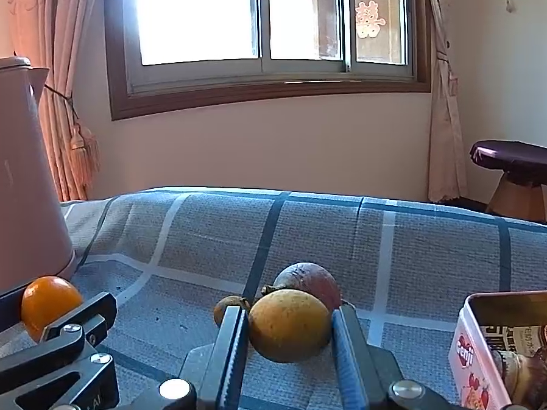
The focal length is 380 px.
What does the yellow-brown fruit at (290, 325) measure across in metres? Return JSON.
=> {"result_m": 0.026}
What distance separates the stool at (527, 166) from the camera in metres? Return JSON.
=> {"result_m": 1.541}
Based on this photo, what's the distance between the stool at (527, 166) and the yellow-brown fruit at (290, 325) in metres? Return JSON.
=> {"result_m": 1.875}
